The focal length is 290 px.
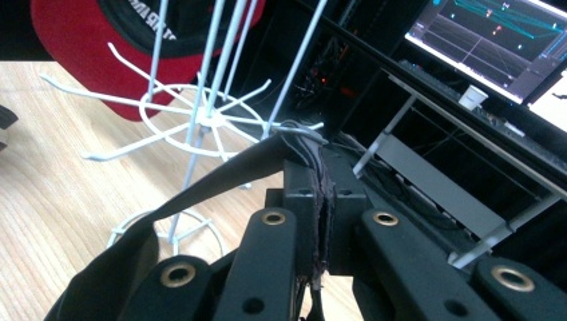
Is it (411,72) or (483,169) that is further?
(483,169)

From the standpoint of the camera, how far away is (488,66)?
4.251 feet

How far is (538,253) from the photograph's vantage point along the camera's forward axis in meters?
1.652

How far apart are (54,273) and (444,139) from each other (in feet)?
5.998

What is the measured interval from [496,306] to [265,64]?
1.859m

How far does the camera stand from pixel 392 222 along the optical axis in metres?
0.072

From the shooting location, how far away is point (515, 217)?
1340 mm

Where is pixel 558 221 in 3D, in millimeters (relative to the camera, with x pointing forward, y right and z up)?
(1552, 1485, -323)

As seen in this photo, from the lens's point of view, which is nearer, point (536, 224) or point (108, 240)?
point (108, 240)

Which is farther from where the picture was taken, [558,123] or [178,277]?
[558,123]

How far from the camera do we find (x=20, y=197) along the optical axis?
32.5 cm

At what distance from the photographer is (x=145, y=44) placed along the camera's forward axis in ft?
1.038

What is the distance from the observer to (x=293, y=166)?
0.334 ft

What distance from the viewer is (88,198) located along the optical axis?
36.0 centimetres

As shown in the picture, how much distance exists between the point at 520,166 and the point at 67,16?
3.890ft

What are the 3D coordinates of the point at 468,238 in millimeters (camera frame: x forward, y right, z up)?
(1857, 1202, -499)

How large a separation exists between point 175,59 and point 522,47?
4.927 feet

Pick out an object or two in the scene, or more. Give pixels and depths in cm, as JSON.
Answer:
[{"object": "red cap", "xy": [86, 46], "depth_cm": 31.1}]
